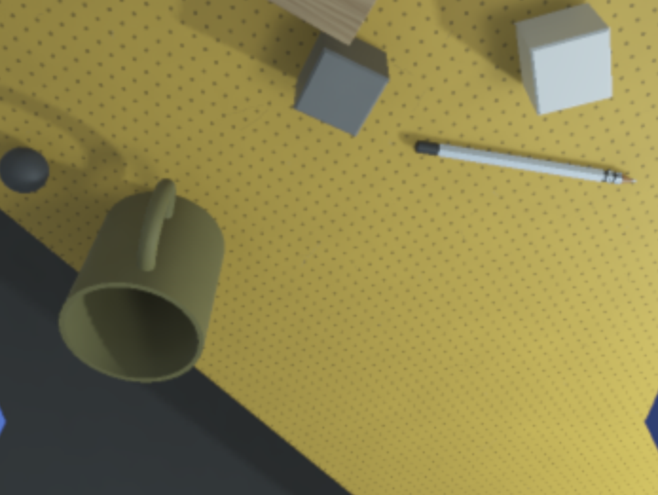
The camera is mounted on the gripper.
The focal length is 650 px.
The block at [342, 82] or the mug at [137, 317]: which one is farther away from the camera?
the mug

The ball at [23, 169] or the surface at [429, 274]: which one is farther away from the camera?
the surface at [429, 274]

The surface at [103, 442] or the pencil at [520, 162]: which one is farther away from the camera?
the surface at [103, 442]

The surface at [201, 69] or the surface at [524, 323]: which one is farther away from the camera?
the surface at [524, 323]

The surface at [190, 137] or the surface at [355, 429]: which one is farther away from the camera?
the surface at [355, 429]

